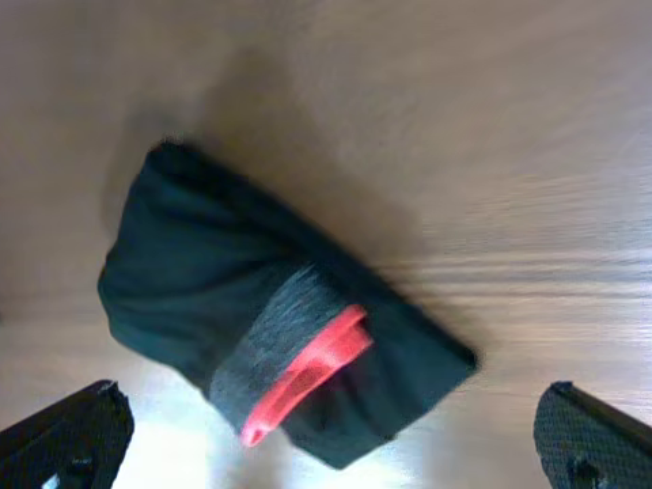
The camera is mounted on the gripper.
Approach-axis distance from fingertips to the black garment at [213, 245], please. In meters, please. 0.173 m forward.
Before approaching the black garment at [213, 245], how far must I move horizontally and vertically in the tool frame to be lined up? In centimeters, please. Go 7.3 cm to the left and 4.2 cm down.
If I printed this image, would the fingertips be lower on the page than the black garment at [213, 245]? Yes.
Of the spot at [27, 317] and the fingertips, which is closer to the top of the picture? The spot at [27, 317] is nearer the top of the picture than the fingertips.
